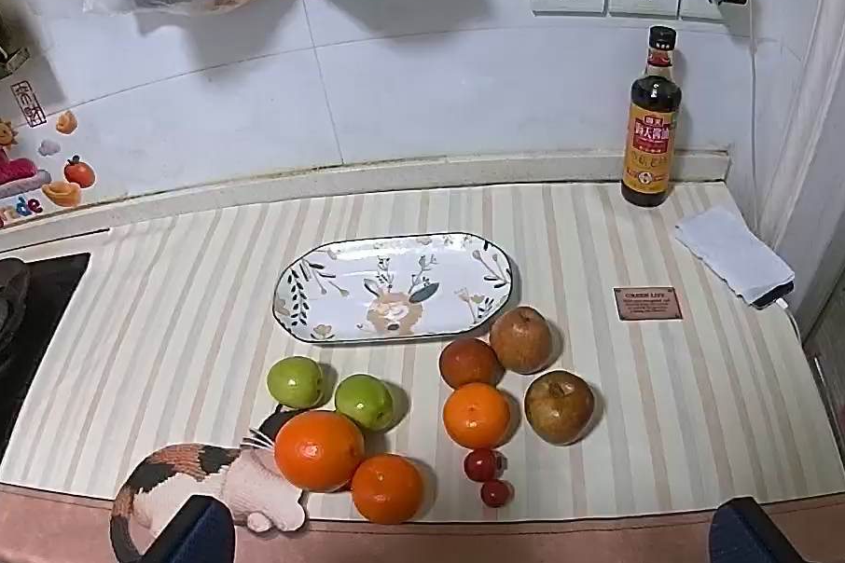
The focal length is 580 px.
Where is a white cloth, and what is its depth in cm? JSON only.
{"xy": [733, 254], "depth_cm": 65.4}
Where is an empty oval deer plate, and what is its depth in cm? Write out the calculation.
Position in the image: (395, 287)
Edges: (271, 299), (519, 280)
Size in pixels = √((519 − 271)² + (299 − 280)²) = 249 px
Physical size ≈ 28.6 cm
Depth = focal length × physical size ÷ size in pixels = 580 × 28.6 ÷ 249 = 66.6 cm
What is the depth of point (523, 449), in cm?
53.7
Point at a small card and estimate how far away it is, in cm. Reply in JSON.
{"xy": [647, 303], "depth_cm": 63.6}
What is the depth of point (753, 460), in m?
0.506
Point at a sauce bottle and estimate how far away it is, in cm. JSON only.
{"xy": [653, 123], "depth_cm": 63.4}
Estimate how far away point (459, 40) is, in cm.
62.3
